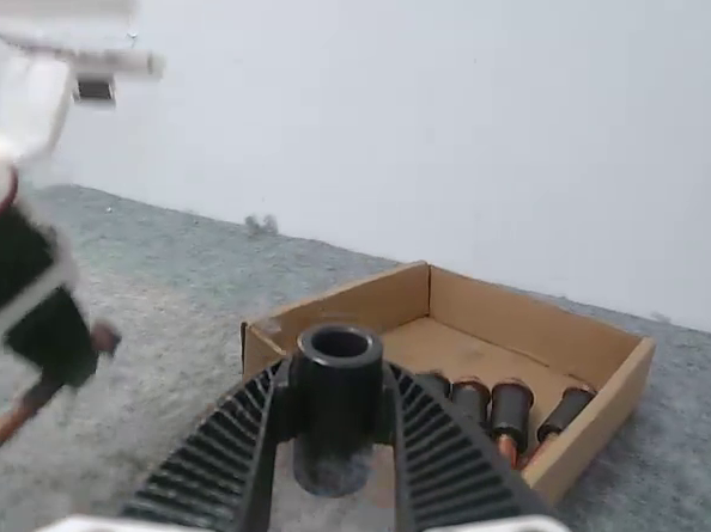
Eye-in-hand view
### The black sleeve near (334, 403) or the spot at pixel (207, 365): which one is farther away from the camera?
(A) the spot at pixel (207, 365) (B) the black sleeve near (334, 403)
(A) the spot at pixel (207, 365)

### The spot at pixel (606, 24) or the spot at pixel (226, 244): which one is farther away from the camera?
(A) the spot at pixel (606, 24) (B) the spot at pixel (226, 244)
(B) the spot at pixel (226, 244)

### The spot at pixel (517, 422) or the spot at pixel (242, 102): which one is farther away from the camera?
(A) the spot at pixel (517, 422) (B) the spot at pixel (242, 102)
(B) the spot at pixel (242, 102)

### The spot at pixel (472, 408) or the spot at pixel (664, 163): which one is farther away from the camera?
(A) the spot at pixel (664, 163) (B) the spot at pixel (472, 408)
(A) the spot at pixel (664, 163)

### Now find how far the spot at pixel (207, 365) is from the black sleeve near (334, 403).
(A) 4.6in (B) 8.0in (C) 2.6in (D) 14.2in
(B) 8.0in

